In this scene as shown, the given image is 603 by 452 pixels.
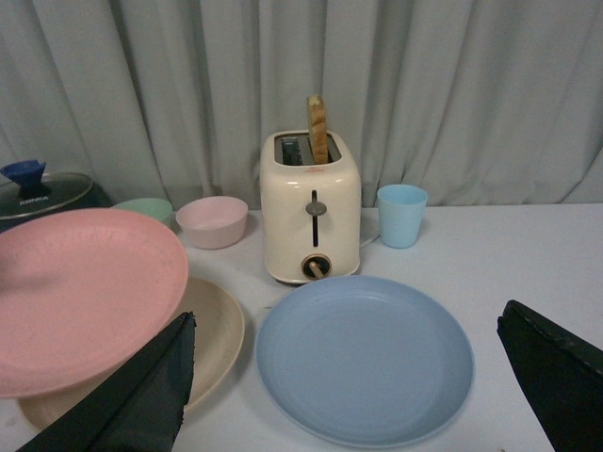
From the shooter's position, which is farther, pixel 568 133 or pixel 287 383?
pixel 568 133

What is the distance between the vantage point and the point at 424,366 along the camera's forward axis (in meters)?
0.395

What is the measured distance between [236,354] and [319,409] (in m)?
0.099

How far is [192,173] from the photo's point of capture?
0.681 metres

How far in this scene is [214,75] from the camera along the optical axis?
572 millimetres

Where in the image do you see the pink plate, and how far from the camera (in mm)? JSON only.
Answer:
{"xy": [79, 291], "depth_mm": 408}

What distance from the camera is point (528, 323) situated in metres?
0.086

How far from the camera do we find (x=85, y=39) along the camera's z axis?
0.543m

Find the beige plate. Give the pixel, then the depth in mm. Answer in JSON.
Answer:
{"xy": [217, 333], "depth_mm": 435}

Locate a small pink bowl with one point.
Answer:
(212,220)

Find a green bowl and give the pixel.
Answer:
(144, 208)

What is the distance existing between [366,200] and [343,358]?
1.213 feet

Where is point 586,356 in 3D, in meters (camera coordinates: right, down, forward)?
(0.056, 0.025, 0.073)

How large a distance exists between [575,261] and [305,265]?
1.367 ft

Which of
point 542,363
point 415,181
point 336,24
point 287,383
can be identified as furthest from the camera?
point 415,181

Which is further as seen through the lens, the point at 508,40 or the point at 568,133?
the point at 568,133

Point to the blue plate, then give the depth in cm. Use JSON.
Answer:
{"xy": [364, 358], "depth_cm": 40.9}

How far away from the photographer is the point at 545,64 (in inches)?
22.42

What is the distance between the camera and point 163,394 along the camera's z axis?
3.10 inches

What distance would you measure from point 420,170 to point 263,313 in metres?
0.383

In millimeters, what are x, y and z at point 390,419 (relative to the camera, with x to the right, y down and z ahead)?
(82, 176, 346)

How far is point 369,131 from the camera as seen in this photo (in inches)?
25.11
